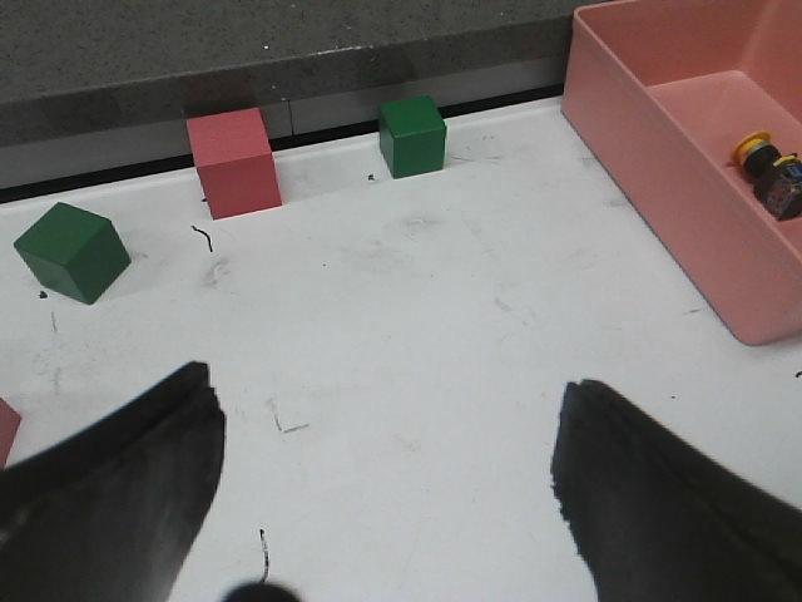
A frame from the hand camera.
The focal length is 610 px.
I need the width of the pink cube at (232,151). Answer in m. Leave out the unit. 0.056
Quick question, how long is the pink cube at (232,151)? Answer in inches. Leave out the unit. 3.2
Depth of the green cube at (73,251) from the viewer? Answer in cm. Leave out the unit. 43.0
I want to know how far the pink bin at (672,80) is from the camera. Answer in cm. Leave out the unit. 64.1
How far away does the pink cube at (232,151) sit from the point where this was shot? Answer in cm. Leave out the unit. 48.0
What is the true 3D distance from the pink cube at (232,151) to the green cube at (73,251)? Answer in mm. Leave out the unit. 135
